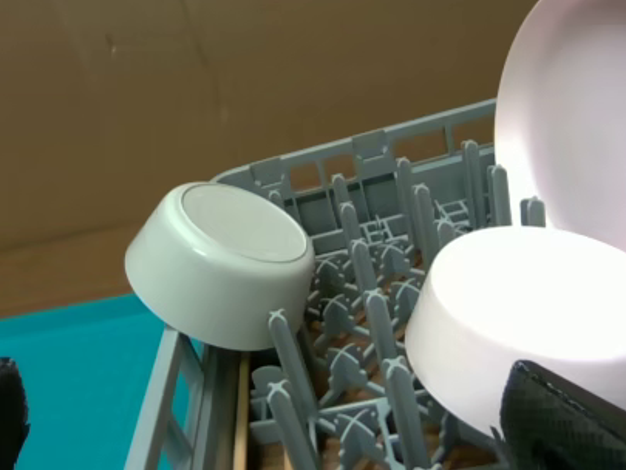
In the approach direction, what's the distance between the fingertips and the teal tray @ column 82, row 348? 0.282 m
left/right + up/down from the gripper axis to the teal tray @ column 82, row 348 0.163 m to the left, 0.236 m down
